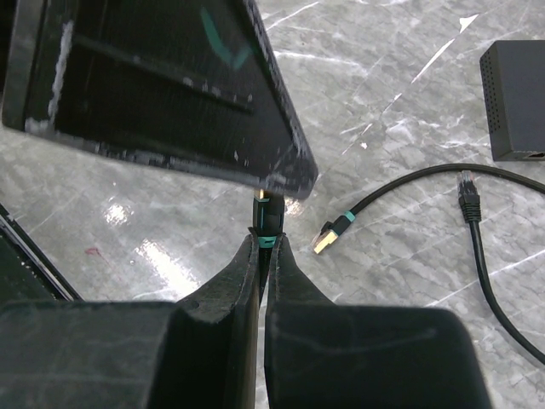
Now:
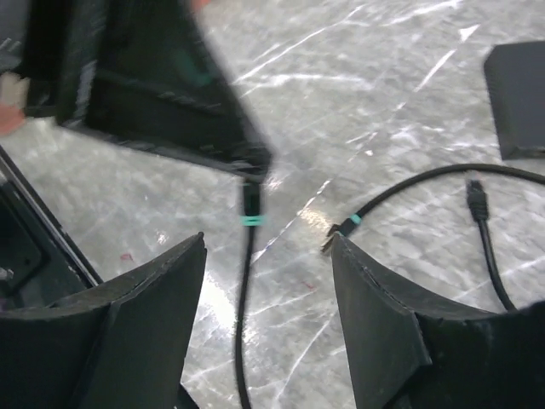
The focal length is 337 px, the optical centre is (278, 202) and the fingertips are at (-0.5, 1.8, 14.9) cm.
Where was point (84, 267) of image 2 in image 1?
[40, 261]
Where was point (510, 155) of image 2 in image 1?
[501, 156]
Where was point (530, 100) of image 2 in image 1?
[526, 102]
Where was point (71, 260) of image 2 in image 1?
[23, 253]
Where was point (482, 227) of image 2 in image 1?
[473, 229]
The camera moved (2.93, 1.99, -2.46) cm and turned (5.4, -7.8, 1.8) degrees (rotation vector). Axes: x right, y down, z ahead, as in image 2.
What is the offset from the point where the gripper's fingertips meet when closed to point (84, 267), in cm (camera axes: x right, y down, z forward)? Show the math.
Same point in image 1: (40, 261)
Lens distortion: small
Corrected for the turn = (40, 261) rotated by (-5.4, 7.8, -1.8) degrees = (101, 295)
Parallax in y = 295 - 267 = 28 px
Pixels from centre = 295 - 202 = 93 px
Depth = (focal length * move down - pixels from centre * move ahead) / parallax = (337 * 1.99 - 93 * (-2.46)) / 28 = (670.63 - (-228.78)) / 28 = 899.41 / 28 = 32.1 cm
Right of the camera: about -18.7 cm
Down from the camera: about 6.2 cm
Offset = (right, down, depth) - fingertips = (-18.7, 6.2, 32.1) - (-0.5, 1.8, 14.9) = (-18.2, 4.4, 17.2) cm
Between the fingers? no
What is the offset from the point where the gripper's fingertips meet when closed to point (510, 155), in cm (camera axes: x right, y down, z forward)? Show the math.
Same point in image 1: (501, 156)
Lens distortion: small
Corrected for the turn = (501, 156) rotated by (-5.4, 7.8, -1.8) degrees = (570, 176)
Parallax in x = 570 - 510 = 60 px
Pixels from centre = 570 - 278 = 292 px
Depth = (focal length * move right - pixels from centre * move ahead) / parallax = (337 * 2.93 - 292 * (-2.46)) / 60 = (987.41 - (-718.32)) / 60 = 1705.73 / 60 = 28.4 cm
Right of the camera: about 19.9 cm
Down from the camera: about -4.0 cm
Offset = (right, down, depth) - fingertips = (19.9, -4.0, 28.4) - (-0.5, 1.8, 14.9) = (20.4, -5.8, 13.5) cm
Between the fingers? no
